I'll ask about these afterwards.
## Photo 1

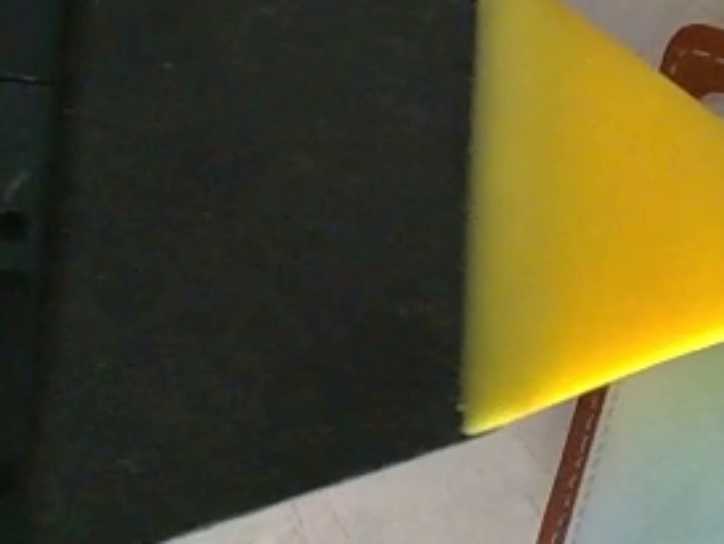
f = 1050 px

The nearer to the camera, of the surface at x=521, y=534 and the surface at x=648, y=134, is the surface at x=648, y=134.
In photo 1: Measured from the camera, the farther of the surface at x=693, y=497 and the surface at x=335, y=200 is the surface at x=693, y=497.
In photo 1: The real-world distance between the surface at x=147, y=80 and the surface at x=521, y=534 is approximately 11 cm.
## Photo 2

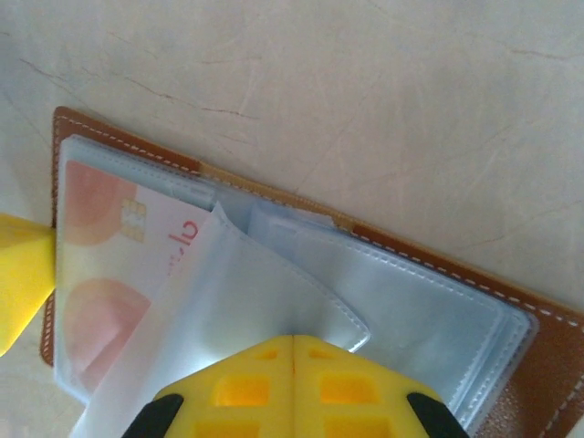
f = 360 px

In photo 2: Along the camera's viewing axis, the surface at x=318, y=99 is 8 cm out.
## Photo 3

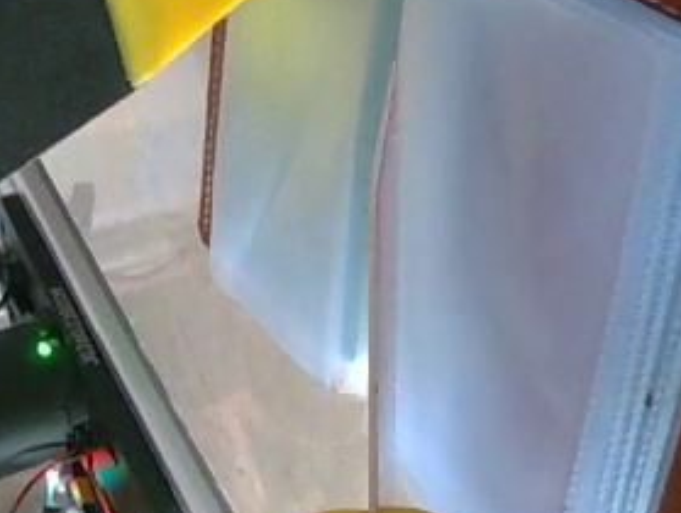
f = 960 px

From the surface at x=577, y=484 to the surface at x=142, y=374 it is 28 cm.
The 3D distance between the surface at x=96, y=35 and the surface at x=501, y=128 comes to 7 cm.
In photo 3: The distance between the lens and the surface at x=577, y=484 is 12 cm.
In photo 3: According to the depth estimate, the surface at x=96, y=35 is 16 cm from the camera.
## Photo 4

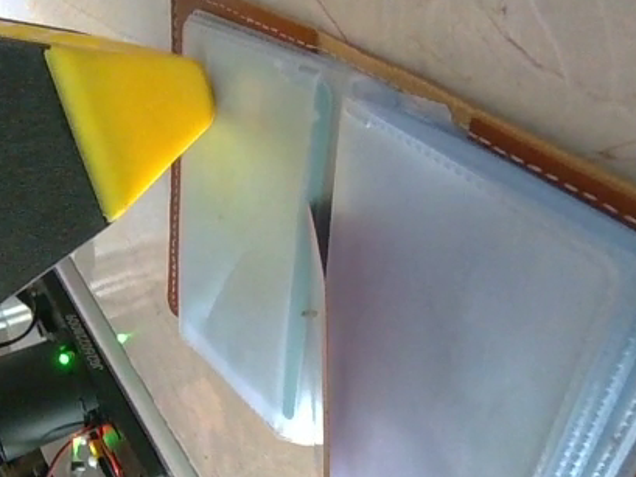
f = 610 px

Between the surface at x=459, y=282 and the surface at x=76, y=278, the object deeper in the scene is the surface at x=76, y=278.
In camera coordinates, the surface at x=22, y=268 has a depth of 12 cm.
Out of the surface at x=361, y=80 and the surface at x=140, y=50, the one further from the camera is the surface at x=140, y=50.
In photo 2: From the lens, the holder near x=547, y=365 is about 8 cm away.
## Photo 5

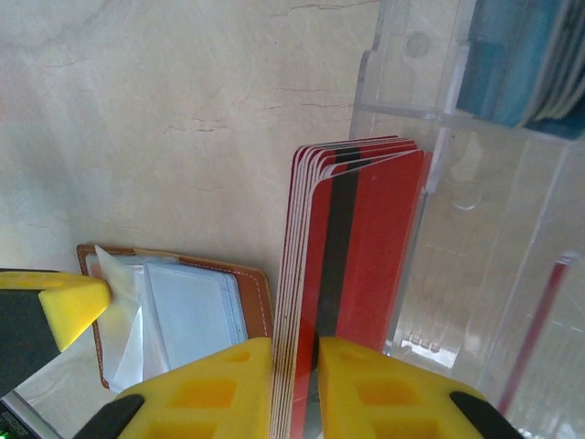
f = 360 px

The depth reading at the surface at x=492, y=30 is 10 cm.
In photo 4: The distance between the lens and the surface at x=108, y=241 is 28 cm.
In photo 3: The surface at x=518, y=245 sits 13 cm from the camera.
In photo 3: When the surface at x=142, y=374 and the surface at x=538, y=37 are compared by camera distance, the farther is the surface at x=142, y=374.
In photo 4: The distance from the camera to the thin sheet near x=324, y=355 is 13 cm.
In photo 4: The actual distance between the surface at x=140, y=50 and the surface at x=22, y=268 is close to 5 cm.
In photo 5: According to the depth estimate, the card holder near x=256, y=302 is 15 cm from the camera.
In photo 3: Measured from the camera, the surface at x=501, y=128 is 13 cm away.
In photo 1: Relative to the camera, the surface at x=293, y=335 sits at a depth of 8 cm.
